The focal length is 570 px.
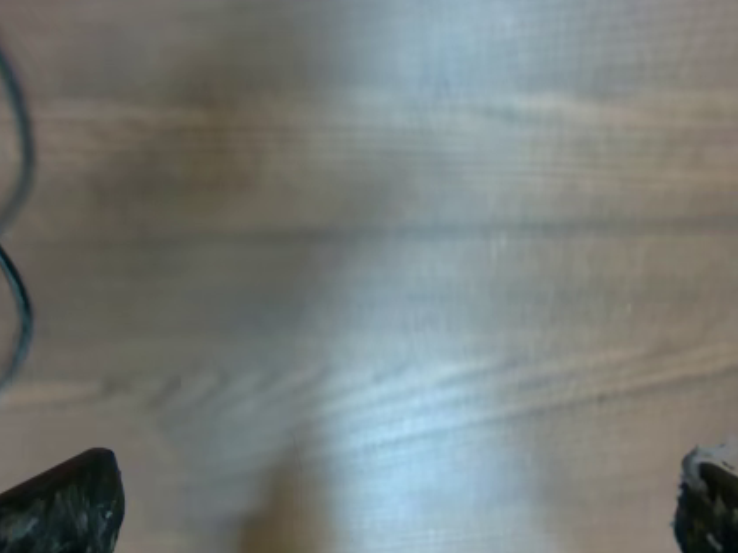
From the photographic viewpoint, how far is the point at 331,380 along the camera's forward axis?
36.7 centimetres

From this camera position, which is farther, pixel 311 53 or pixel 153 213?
pixel 153 213

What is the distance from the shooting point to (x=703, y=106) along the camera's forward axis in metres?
0.321

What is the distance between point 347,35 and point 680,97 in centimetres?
19.4

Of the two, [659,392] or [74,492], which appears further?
[659,392]

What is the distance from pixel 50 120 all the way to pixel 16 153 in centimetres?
2.6

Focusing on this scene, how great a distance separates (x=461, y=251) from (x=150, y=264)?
18.2 centimetres

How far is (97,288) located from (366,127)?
18.1 cm

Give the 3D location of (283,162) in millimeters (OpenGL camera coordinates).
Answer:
(-47, 63, -322)

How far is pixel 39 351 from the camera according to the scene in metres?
0.352

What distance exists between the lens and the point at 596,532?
0.419 metres

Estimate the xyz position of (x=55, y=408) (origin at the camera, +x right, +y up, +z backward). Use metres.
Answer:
(-0.194, -0.082, -0.364)

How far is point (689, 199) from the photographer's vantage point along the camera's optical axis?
338 millimetres

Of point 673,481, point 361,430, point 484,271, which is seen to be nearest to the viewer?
point 484,271

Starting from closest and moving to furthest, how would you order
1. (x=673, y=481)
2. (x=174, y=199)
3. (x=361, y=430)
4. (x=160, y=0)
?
(x=160, y=0), (x=174, y=199), (x=361, y=430), (x=673, y=481)

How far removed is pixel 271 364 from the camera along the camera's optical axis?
0.361 meters

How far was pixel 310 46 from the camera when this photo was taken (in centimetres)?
30.4

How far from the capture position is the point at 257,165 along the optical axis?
1.058 feet

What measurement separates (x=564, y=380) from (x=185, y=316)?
9.71 inches

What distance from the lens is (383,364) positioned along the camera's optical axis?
36.5 centimetres

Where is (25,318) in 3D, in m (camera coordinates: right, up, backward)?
(-0.200, -0.025, -0.345)

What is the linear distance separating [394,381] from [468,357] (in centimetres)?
5.0

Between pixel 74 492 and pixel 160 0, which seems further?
pixel 160 0
